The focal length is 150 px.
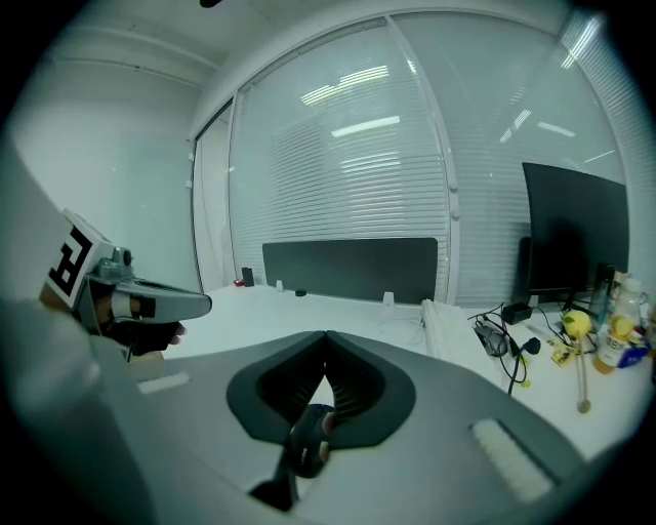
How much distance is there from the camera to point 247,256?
0.904 metres

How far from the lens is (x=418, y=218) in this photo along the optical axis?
481 millimetres

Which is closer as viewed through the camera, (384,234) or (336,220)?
(384,234)

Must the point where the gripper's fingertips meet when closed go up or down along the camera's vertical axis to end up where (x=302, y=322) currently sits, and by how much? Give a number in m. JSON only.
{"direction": "down", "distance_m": 0.163}

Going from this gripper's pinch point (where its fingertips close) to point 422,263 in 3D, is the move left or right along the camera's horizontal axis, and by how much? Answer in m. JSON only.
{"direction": "right", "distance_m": 0.315}

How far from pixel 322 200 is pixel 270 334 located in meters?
0.535

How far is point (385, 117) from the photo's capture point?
46.0cm

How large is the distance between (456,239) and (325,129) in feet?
2.248

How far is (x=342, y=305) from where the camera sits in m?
0.579

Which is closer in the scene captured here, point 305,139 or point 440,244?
point 440,244

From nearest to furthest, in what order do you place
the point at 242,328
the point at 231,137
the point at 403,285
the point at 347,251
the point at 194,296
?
the point at 194,296 → the point at 242,328 → the point at 403,285 → the point at 347,251 → the point at 231,137

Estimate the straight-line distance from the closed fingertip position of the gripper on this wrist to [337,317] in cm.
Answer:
41.9

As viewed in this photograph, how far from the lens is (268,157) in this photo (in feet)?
2.409

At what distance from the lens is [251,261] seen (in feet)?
2.932

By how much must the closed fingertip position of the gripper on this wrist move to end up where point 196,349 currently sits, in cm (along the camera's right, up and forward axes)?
(-36.0, -20.5, 20.2)

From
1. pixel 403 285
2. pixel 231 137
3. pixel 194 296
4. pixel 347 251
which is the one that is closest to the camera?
pixel 194 296

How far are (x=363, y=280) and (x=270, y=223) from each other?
0.556m

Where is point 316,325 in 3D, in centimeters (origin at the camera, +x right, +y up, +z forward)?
(-4.1, -21.6, 45.2)

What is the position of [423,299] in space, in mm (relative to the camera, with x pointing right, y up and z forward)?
(328, -154, 478)

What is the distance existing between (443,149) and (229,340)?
914 mm

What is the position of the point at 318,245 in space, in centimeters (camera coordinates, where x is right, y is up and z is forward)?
(-4.6, 4.2, 63.3)

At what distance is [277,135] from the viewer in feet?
2.266

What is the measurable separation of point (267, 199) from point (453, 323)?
0.929 m

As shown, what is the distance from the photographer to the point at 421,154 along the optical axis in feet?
1.433

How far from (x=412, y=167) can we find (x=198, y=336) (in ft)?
2.956

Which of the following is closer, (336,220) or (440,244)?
(440,244)

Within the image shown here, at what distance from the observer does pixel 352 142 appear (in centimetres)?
53.6
